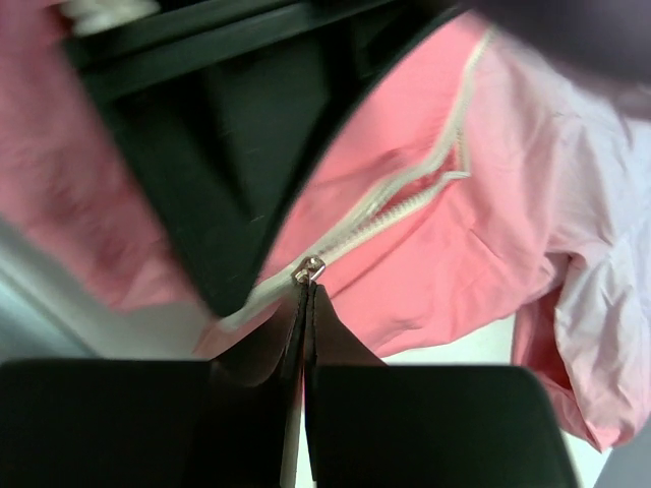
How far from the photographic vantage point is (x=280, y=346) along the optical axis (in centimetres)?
8.9

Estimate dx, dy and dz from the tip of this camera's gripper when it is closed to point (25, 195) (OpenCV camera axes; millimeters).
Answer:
(-118, -39, 14)

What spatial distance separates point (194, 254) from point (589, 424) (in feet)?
1.208

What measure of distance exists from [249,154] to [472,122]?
27.5 cm

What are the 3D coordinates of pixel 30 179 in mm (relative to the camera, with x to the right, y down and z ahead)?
(-124, -30, 165)

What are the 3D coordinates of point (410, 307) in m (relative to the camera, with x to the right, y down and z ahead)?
(0.062, 0.042, 0.290)

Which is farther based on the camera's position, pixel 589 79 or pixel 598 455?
pixel 598 455

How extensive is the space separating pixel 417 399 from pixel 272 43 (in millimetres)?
85

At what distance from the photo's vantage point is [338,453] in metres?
0.030

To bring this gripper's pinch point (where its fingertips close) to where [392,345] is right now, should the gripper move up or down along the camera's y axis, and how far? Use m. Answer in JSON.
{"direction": "down", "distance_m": 0.052}

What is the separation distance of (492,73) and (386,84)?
165mm

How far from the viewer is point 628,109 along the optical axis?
400 millimetres

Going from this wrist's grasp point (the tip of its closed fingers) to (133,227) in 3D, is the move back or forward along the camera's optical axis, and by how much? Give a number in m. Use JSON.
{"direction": "forward", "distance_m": 0.034}

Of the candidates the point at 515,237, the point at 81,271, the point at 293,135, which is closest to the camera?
the point at 293,135

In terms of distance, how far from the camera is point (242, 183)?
0.107 m

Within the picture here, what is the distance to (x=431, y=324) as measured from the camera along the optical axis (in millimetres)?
303

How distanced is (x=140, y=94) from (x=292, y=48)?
3.6 cm

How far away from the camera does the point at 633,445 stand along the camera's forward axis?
50.1cm

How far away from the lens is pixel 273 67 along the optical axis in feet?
0.305

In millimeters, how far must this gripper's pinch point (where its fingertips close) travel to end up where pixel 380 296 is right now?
137

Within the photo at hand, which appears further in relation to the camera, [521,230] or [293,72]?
[521,230]

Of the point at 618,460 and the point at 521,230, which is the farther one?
the point at 618,460

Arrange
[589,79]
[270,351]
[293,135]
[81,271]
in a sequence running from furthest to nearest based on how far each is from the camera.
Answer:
[589,79]
[81,271]
[293,135]
[270,351]

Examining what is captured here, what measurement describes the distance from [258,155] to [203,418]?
8.1 cm

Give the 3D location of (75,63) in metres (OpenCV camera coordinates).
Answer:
(-0.043, -0.032, 0.068)

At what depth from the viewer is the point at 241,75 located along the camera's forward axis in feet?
0.295

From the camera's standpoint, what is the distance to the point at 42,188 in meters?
0.168
